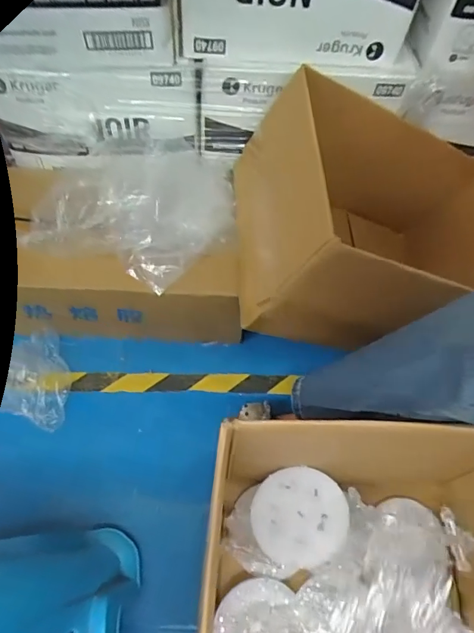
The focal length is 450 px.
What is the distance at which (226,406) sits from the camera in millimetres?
839

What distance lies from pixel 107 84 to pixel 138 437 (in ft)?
2.08

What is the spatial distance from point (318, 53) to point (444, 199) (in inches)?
18.27

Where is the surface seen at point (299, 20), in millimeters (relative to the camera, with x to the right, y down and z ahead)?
(105, -496, 759)

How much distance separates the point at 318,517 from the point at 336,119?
719mm

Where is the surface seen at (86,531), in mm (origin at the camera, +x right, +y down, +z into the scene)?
(-227, 324, 681)

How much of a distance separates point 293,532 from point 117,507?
0.984 ft

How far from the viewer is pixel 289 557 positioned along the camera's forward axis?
0.59 m

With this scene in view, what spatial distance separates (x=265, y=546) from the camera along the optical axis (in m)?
0.60

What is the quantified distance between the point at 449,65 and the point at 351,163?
261 millimetres

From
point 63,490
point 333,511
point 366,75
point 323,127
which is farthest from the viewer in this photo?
point 323,127

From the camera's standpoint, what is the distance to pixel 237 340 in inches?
35.82

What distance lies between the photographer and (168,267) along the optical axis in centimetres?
78.1

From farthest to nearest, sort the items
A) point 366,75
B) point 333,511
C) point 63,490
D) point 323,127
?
point 323,127 → point 366,75 → point 63,490 → point 333,511

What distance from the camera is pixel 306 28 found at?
0.77m

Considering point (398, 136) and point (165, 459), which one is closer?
point (165, 459)

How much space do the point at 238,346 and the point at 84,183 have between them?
0.45m

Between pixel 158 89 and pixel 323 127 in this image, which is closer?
pixel 158 89

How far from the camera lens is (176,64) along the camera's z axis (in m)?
0.79

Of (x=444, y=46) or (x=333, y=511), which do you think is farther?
(x=444, y=46)

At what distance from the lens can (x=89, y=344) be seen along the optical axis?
88.9 cm

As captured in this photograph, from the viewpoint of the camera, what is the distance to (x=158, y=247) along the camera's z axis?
771 mm

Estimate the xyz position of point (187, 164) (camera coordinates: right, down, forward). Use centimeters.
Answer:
(-9.7, -29.7, 88.2)
